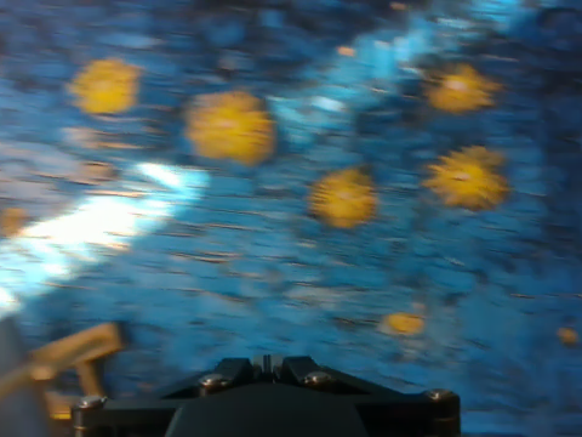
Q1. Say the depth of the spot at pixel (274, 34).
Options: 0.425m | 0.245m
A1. 0.425m

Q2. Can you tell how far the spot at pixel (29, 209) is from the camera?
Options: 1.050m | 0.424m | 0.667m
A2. 0.424m

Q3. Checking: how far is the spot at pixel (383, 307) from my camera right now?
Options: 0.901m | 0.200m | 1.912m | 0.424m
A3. 0.424m

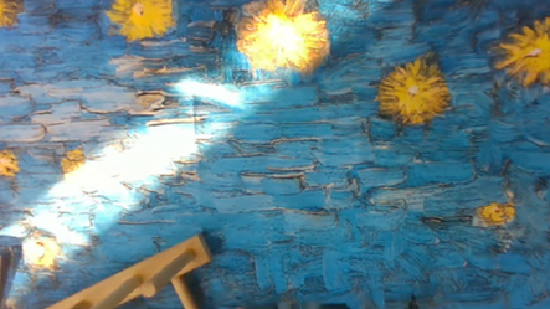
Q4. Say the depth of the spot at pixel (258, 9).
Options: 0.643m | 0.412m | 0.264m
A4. 0.412m

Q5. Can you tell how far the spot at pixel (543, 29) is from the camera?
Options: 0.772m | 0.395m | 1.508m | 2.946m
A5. 0.395m

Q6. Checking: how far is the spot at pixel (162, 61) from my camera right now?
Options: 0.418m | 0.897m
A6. 0.418m

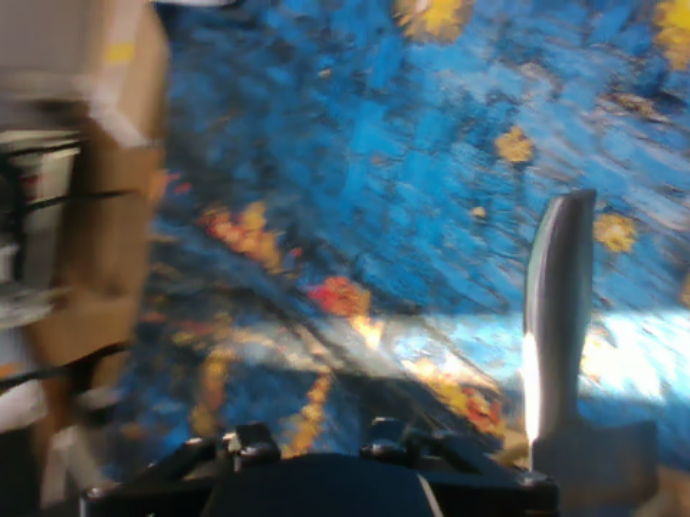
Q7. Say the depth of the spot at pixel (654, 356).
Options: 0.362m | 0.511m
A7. 0.362m

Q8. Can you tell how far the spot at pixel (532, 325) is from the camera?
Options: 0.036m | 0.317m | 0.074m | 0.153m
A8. 0.317m

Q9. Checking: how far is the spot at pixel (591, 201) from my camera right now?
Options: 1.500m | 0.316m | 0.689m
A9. 0.316m

